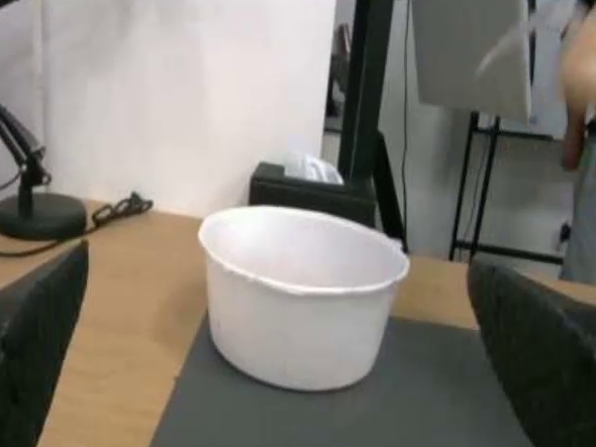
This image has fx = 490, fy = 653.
The point at (346, 431) — depth? Answer in a sentence. The depth of the point at (346, 431) is 17.5 inches.
How much is the distance from the point at (472, 370) to the bowl @ (304, 298)? Answer in a sentence. Measured point to point, the point at (472, 370) and the bowl @ (304, 298) are 9.4 inches apart.
please estimate depth for the bowl @ (304, 298)
Answer in a sentence. The bowl @ (304, 298) appears at a camera distance of 17.4 inches.
Calculate the distance from the point at (208, 118) to the point at (276, 254). Answer in a sentence. Between the point at (208, 118) and the point at (276, 254), the distance is 13.4 inches.
Say how much deeper the point at (472, 370) sits than the point at (340, 424). Answer in a sentence. Along the optical axis, the point at (472, 370) is offset behind the point at (340, 424) by 4.5 inches.
